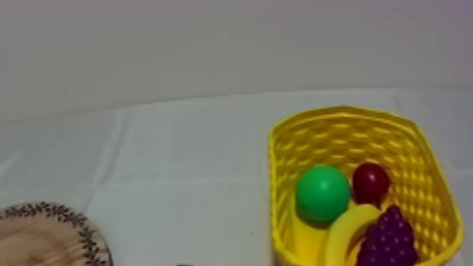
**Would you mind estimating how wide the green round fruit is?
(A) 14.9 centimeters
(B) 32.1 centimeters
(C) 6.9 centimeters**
(C)

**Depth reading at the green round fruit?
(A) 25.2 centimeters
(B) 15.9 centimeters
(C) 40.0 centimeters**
(C)

